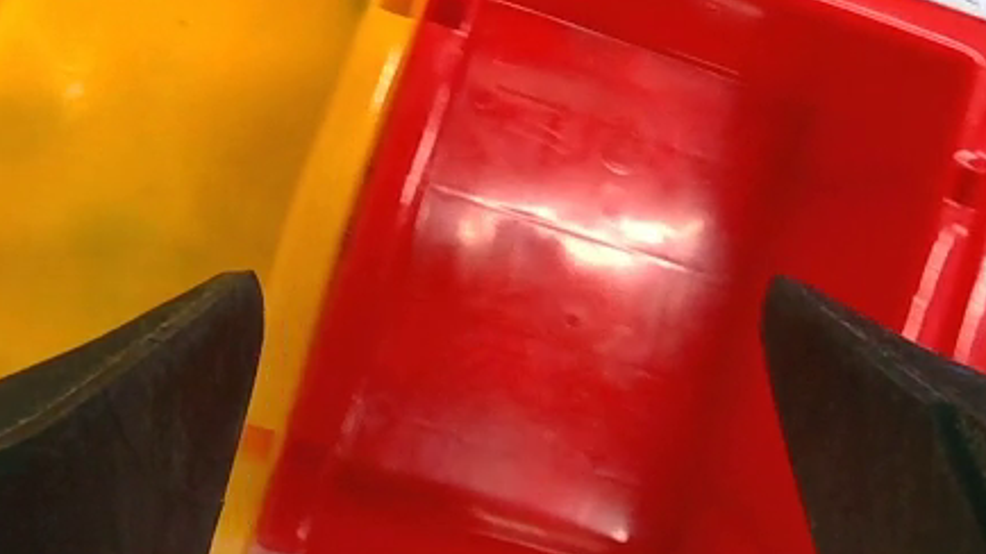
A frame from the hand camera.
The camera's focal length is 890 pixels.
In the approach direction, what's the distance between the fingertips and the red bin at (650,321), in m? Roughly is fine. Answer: 0.05 metres
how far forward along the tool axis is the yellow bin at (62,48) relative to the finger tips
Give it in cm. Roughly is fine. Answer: 10 centimetres
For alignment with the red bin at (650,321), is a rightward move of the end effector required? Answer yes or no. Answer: yes
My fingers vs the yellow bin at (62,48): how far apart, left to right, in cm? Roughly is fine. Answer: left by 12 centimetres
